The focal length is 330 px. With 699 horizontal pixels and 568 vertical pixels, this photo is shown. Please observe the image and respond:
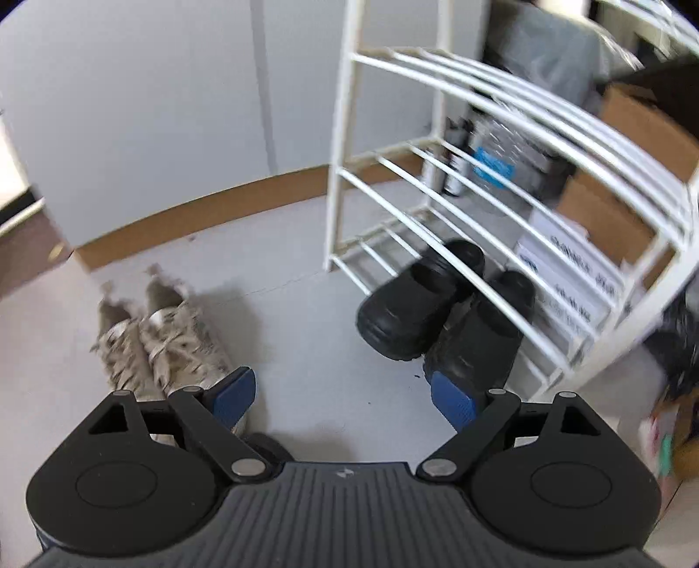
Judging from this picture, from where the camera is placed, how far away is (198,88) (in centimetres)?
42.2

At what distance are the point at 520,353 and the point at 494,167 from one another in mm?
427

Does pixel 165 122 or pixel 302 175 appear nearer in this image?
pixel 165 122

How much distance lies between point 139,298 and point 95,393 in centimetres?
21.5

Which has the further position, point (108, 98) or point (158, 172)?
point (158, 172)

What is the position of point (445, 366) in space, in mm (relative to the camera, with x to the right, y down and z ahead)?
(122, 85, 382)

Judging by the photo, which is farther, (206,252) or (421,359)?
(206,252)

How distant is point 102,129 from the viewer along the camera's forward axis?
0.385 m

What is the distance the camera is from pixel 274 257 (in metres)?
0.625

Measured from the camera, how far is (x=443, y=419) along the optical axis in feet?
1.464

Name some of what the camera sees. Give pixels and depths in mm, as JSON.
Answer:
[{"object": "sneakers", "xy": [161, 341], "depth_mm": 394}, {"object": "clogs", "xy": [437, 306], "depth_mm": 416}]

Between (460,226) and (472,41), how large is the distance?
0.444 metres

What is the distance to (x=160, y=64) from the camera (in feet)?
1.166

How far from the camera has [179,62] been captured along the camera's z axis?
0.369 metres

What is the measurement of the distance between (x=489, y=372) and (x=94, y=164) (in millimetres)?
719

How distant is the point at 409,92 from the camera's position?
57.6 cm

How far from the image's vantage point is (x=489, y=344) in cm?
37.7

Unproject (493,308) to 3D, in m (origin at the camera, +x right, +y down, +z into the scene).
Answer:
(0.195, 0.014, 0.400)
